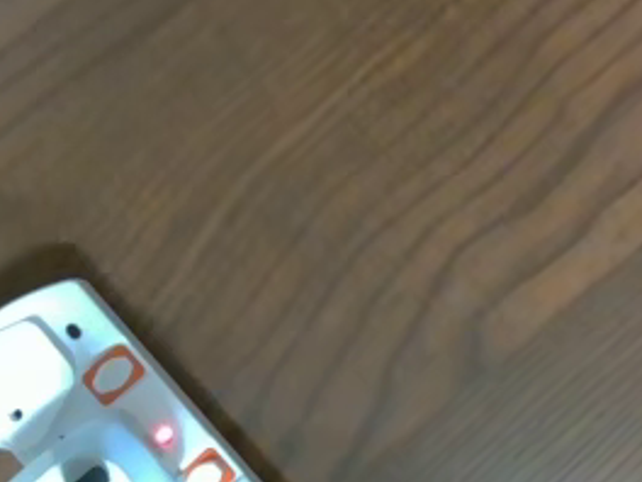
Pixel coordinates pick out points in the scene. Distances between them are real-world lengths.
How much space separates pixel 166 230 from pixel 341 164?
0.078 metres

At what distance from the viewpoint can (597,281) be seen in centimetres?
33.7

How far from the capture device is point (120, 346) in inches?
11.92

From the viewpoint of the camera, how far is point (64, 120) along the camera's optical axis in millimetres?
333

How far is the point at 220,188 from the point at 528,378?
14.8 centimetres

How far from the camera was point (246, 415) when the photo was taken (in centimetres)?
33.0

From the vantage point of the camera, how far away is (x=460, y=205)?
339 mm

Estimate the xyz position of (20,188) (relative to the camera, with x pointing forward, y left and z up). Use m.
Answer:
(0.331, 0.131, 0.023)

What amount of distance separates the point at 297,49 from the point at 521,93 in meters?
0.092

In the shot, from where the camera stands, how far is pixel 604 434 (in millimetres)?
334

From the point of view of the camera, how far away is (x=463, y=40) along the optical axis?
34.2 cm

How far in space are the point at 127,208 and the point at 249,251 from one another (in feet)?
0.182

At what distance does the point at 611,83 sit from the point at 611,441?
142 millimetres

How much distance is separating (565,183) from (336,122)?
0.094 metres

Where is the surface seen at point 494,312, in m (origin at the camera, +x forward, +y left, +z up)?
(0.335, -0.069, -0.030)

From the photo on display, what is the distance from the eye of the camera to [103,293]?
330 millimetres

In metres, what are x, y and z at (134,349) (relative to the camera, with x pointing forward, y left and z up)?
(0.305, 0.074, -0.043)

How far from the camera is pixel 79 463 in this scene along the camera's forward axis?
0.864 feet
